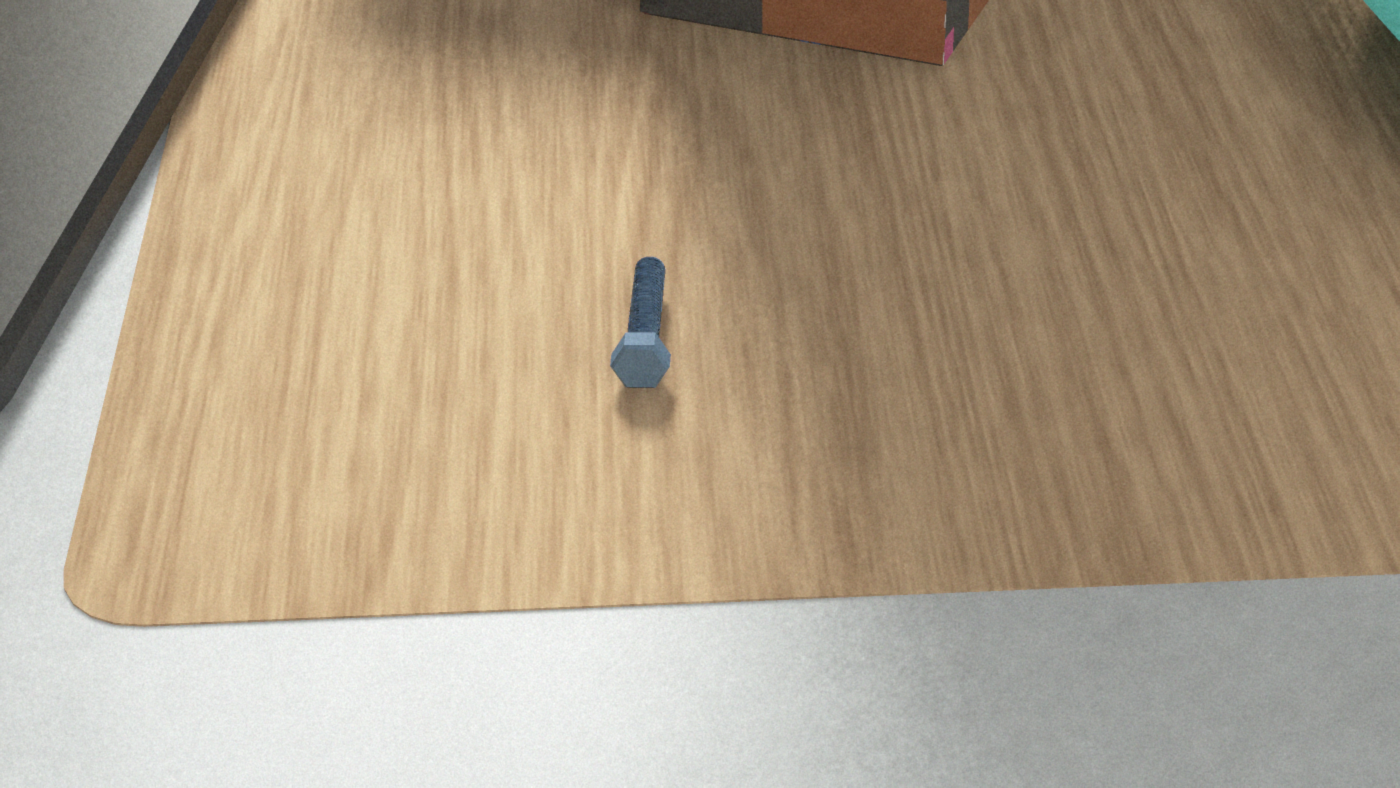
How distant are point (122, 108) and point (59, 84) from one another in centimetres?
1.5

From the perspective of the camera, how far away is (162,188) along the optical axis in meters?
0.444

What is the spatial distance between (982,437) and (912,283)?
4.3 cm

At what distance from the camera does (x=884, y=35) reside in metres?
0.476

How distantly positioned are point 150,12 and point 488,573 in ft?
0.548

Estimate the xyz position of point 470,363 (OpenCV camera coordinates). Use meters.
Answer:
(-0.035, -0.005, 0.400)

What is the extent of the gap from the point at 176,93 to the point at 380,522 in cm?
12.8

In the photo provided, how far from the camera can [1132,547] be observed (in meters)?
0.361

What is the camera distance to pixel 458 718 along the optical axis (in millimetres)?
335

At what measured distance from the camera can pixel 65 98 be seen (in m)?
0.450

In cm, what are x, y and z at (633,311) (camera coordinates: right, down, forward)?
(-1.0, -1.3, 40.1)

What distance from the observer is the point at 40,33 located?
0.470 m

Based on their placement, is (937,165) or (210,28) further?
(210,28)

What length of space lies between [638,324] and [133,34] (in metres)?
0.129

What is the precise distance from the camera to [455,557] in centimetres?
36.1

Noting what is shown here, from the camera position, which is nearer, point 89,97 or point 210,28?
point 89,97

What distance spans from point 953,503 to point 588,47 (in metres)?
0.151

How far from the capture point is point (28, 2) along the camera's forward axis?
1.576 ft

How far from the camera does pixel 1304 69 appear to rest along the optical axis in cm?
47.3

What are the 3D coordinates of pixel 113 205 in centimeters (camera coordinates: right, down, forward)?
(-9.7, -3.1, 43.2)
